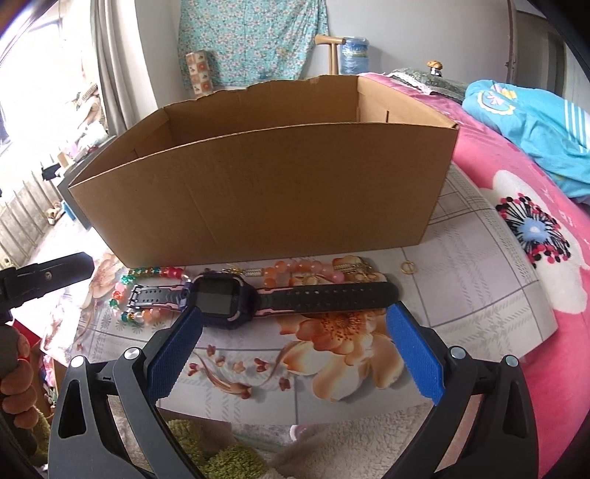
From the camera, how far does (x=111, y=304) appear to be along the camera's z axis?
165 mm

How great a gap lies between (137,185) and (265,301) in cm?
12.0

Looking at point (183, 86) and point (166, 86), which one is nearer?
point (166, 86)

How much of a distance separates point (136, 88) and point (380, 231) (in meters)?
1.985

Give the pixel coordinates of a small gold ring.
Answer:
(408, 266)

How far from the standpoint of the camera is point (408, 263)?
174mm

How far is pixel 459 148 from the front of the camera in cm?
27.2

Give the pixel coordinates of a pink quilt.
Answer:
[568,344]

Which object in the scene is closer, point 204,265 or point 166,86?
point 204,265

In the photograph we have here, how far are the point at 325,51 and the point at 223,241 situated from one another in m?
2.147

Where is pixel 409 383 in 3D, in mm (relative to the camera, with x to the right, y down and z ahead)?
(76, 91, 113)

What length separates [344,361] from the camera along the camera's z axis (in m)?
0.131

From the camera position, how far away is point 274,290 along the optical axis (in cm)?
15.9

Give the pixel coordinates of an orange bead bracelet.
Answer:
(295, 269)

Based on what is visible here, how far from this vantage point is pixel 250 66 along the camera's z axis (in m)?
1.536

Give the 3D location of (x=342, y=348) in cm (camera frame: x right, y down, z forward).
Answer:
(3.3, 6.9, 13.7)

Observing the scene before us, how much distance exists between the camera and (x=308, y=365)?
0.132 metres

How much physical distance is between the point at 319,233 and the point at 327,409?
0.405 feet

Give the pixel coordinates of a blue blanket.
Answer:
(535, 122)

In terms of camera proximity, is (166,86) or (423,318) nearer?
(423,318)

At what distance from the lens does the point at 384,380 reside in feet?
0.387
